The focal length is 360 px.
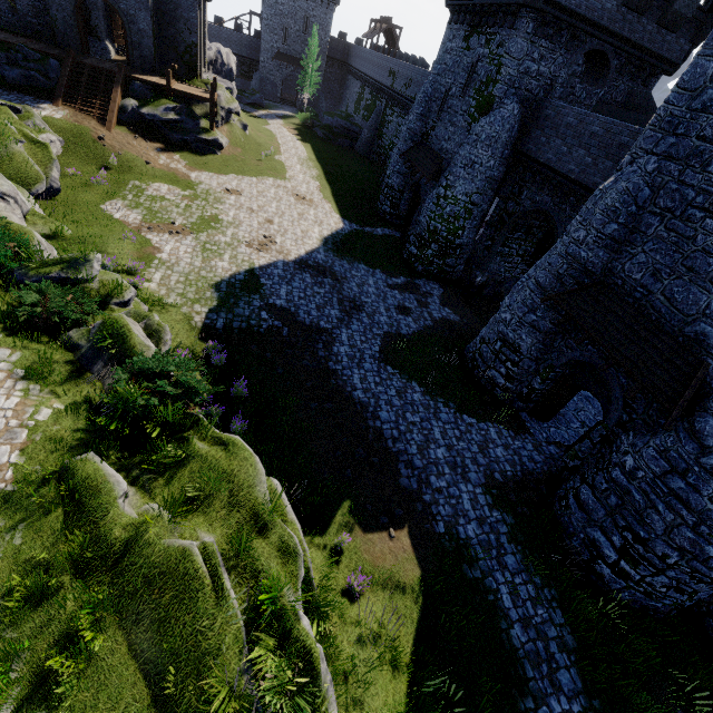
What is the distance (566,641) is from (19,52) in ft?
135

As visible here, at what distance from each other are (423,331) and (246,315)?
927cm

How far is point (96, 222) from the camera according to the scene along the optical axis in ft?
58.2

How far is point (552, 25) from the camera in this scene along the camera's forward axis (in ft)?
58.4

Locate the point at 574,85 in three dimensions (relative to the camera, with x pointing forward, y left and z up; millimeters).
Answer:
(23938, -14624, 18215)

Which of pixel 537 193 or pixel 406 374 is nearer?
pixel 406 374

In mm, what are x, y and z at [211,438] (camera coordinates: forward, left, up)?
(8852, 3610, -2033)

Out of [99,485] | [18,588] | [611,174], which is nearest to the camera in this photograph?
[18,588]

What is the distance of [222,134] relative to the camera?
3091 centimetres

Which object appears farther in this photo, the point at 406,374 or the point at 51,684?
the point at 406,374

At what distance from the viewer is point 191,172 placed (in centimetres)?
2584

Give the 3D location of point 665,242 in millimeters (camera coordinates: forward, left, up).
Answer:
(11219, -9729, 3594)

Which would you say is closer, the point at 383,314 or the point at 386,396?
the point at 386,396

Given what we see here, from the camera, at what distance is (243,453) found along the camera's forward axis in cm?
820

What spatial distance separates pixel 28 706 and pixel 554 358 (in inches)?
664

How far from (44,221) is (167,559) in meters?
16.6

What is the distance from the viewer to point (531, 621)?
995 cm

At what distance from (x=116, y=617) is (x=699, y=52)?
2016 centimetres

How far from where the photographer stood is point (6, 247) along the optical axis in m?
11.5

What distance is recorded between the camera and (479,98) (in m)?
20.6

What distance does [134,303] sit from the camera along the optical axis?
12.8 metres

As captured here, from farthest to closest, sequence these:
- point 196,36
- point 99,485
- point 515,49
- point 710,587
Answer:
1. point 196,36
2. point 515,49
3. point 710,587
4. point 99,485

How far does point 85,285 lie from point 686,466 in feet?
60.7
